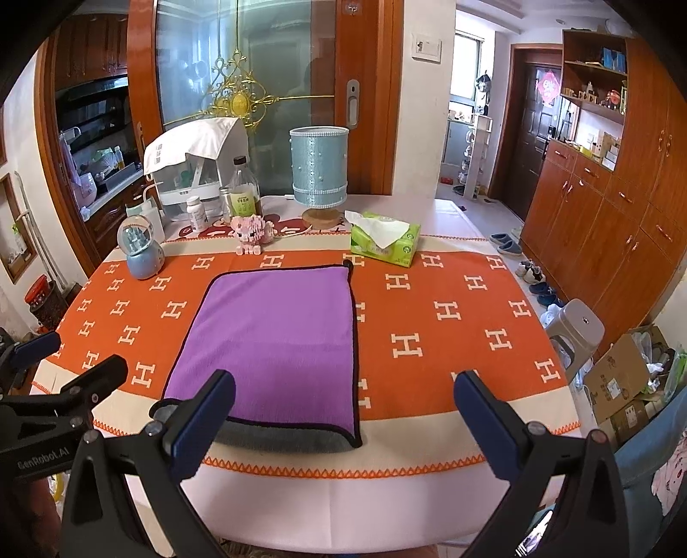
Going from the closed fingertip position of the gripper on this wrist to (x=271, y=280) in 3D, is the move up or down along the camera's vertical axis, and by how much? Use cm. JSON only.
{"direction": "up", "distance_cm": 6.5}

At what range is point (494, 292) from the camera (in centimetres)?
48.8

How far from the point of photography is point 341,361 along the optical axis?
1.220 ft

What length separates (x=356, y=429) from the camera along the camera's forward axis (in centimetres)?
29.8

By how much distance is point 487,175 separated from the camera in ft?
8.85

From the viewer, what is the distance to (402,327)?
0.42 metres

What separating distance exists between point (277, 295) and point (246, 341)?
10.9 centimetres

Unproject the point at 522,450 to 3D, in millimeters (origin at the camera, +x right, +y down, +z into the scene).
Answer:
(57, 50, 59)

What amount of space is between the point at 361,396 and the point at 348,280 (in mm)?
231

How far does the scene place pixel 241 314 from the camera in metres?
0.43

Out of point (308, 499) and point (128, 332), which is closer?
point (308, 499)

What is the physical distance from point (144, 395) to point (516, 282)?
764mm

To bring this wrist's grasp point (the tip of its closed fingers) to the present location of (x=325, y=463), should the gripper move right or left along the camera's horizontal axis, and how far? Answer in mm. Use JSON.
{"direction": "left", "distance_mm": 24}

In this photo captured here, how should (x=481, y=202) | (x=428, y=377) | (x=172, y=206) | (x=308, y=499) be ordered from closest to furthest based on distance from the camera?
(x=308, y=499), (x=428, y=377), (x=172, y=206), (x=481, y=202)

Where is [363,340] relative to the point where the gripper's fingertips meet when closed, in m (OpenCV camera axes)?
(0.028, 0.034, 0.276)

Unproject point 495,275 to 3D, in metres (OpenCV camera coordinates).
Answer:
(0.341, -0.044, 0.525)

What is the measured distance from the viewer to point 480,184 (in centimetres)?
280.1

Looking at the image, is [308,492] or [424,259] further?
[424,259]

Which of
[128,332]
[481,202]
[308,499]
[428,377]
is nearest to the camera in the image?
[308,499]

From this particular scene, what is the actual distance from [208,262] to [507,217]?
9.802 ft

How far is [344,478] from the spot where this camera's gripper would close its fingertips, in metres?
0.22

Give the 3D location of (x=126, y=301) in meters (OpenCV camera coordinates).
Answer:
(-0.504, 0.013, 0.449)

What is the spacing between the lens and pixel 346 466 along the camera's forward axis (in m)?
0.27

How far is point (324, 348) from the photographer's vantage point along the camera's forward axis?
387mm

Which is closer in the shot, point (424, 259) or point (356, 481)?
point (356, 481)

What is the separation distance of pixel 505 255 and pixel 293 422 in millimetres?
2196

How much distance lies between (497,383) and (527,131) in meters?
3.21
